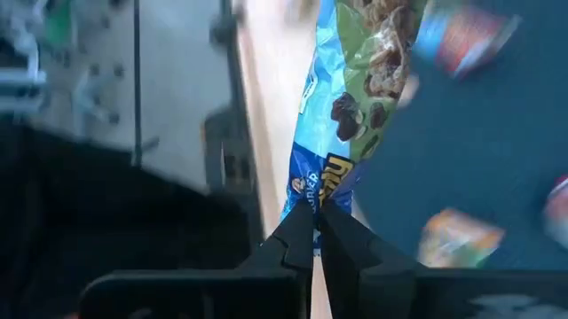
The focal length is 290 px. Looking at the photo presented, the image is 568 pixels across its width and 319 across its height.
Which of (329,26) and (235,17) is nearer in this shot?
(329,26)

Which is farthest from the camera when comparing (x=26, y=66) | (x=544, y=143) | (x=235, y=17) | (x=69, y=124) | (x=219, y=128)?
(x=69, y=124)

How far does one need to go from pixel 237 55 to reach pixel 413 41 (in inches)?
12.00

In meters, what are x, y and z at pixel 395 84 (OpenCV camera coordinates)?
(0.036, -0.025, 0.094)

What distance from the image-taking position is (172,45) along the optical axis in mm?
1883

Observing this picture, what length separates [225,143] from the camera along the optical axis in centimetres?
30.7

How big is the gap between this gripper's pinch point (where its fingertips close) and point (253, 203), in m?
0.211

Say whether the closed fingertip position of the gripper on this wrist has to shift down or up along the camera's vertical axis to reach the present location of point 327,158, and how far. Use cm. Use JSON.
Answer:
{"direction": "up", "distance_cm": 2.0}

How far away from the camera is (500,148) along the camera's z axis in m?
0.205

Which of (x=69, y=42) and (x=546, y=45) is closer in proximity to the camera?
(x=546, y=45)

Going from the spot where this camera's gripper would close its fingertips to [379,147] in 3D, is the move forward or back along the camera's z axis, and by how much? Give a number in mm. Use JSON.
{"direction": "forward", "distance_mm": 142}

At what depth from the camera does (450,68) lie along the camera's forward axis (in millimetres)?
231

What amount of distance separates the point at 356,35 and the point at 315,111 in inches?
1.06

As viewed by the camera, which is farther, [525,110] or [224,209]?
[224,209]

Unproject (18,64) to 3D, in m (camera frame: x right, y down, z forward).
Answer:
(-1.736, -0.633, 1.848)

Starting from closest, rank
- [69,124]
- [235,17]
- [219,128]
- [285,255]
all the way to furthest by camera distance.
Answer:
[285,255], [219,128], [235,17], [69,124]

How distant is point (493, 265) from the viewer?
0.198 m

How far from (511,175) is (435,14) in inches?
5.65

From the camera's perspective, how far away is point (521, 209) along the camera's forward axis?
0.638 feet

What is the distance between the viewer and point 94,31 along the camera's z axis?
8.171 feet

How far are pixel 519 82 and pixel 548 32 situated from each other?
39 millimetres

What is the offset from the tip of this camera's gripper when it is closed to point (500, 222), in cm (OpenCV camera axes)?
(14.0, 2.5, 9.0)

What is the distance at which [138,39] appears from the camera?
212.3 centimetres

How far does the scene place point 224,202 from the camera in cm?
31.5

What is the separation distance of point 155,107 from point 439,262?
6.468 feet

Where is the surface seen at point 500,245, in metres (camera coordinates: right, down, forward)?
(0.149, 0.059, 0.197)

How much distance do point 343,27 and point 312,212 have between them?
61mm
